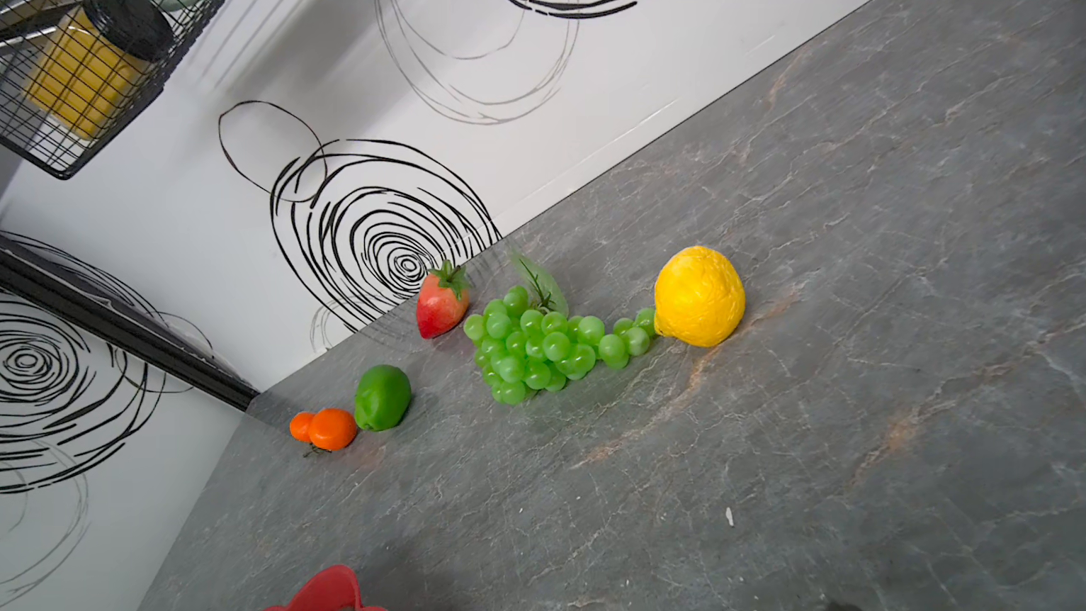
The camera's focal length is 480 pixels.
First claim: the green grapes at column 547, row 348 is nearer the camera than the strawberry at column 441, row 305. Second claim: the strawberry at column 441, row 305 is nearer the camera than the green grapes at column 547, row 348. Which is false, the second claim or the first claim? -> the second claim
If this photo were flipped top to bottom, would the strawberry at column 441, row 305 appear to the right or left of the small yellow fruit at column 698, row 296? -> left
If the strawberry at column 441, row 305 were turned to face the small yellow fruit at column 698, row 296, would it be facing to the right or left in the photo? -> right
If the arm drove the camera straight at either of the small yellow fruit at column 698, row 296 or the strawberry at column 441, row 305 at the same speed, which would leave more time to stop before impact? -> the strawberry
